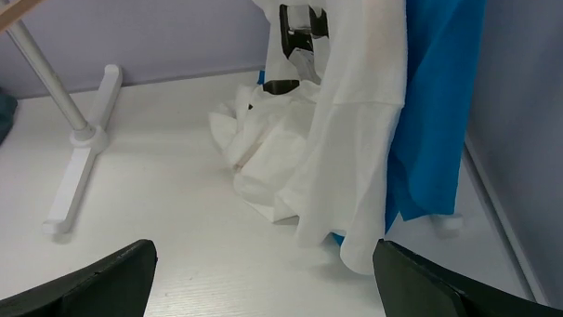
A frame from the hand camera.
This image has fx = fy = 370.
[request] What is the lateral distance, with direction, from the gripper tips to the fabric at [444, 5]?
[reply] 10 cm to the right or so.
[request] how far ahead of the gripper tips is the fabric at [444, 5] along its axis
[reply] 14 cm.
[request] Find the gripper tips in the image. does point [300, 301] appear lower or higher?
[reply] Point [300, 301] is lower in the image.
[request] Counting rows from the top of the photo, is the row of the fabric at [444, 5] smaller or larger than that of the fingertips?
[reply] The row number is smaller for the fabric at [444, 5].
